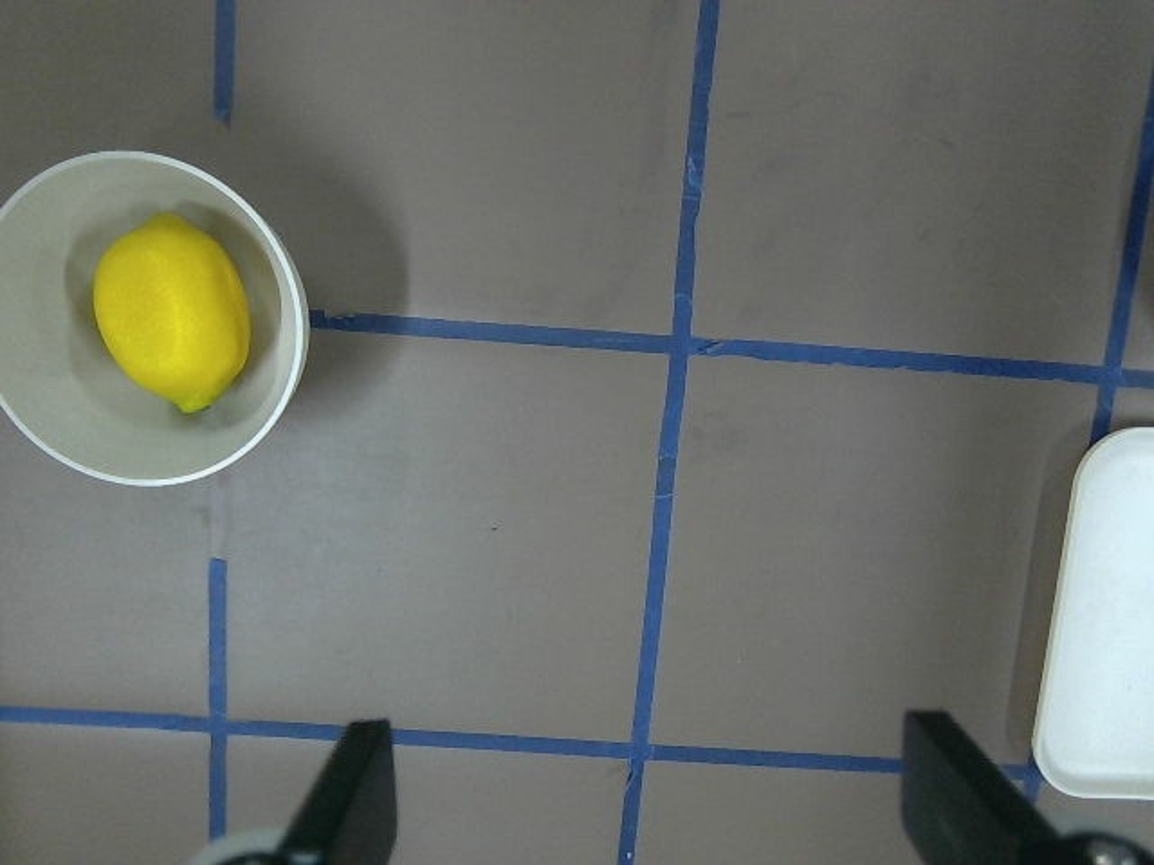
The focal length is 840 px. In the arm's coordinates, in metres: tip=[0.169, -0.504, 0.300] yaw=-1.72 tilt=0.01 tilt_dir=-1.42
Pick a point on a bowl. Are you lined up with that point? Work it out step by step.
Bowl: at (54, 388)
Spot straight below the gripper: (596, 477)
Offset right in the picture ≈ -0.265 m
Offset up in the picture ≈ 0.059 m
Picture right, in the arm's axes = (cos(yaw), sin(yaw)) = (cos(-1.72), sin(-1.72)) = (-0.149, -0.989)
Picture up, in the arm's axes = (-sin(yaw), cos(yaw)) = (0.989, -0.149)
Move = offset right × picture right + offset up × picture up = -0.265 × (-0.149, -0.989) + 0.059 × (0.989, -0.149) = (0.098, 0.253) m
New position = tip + move = (0.169, -0.504) + (0.098, 0.253) = (0.267, -0.251) m
Length of the move = √(0.098² + 0.253²) = 0.271 m
Lined up (within 0.02 m)? 0.271 ≥ 0.02, so no
